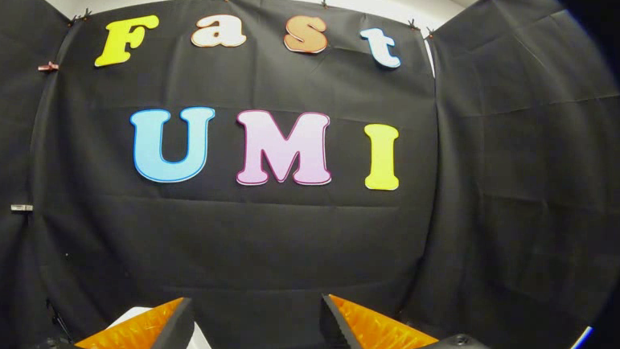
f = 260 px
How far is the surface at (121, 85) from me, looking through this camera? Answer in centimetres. 86.6
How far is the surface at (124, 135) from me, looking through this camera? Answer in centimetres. 84.3
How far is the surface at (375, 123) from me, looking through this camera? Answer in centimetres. 111.0
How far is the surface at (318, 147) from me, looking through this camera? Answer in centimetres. 102.4
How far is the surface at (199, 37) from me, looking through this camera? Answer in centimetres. 99.2
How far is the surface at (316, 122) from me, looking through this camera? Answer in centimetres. 104.0
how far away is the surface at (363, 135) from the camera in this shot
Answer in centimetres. 108.5
